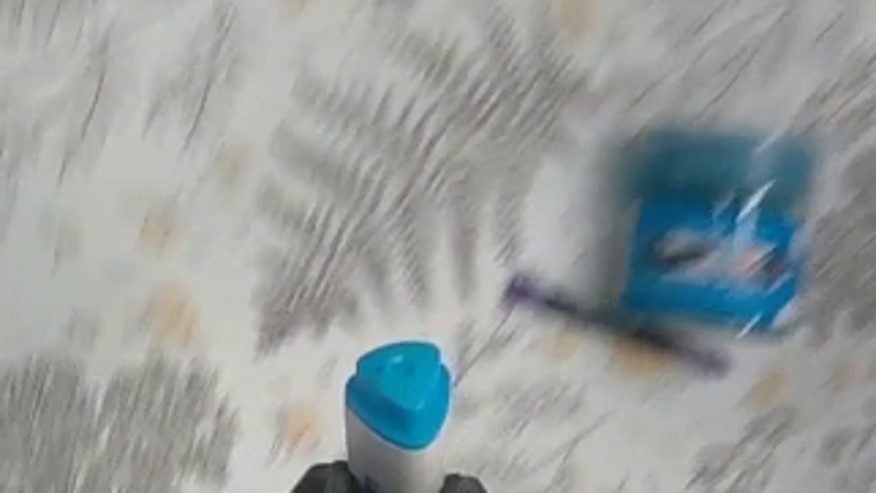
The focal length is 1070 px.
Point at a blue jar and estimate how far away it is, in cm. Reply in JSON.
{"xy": [725, 197], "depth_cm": 36.2}
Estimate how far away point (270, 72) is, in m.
0.339
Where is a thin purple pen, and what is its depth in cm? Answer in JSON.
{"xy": [529, 292], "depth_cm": 39.8}
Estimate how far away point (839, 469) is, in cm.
49.9
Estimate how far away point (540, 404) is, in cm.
41.1
